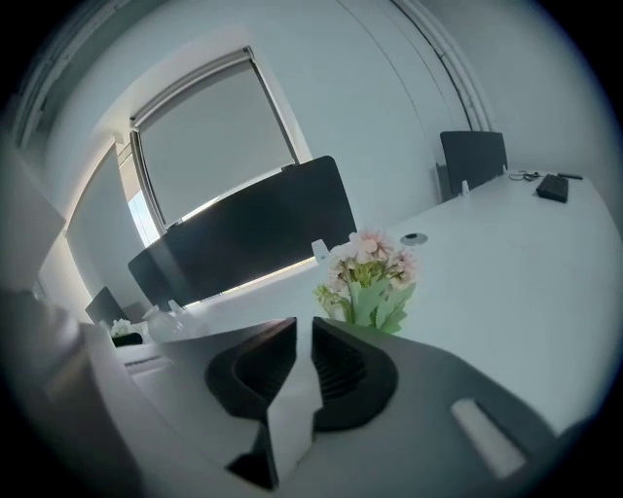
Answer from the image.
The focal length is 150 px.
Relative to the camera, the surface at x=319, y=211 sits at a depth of 36.1 centimeters.
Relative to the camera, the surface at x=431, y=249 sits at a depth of 24.9 centimeters.
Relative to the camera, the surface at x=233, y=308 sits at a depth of 32.9 centimeters.
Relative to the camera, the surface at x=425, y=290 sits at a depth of 17.7 centimeters.
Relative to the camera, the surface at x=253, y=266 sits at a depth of 38.2 centimeters.
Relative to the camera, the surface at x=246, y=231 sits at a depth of 35.1 centimeters.
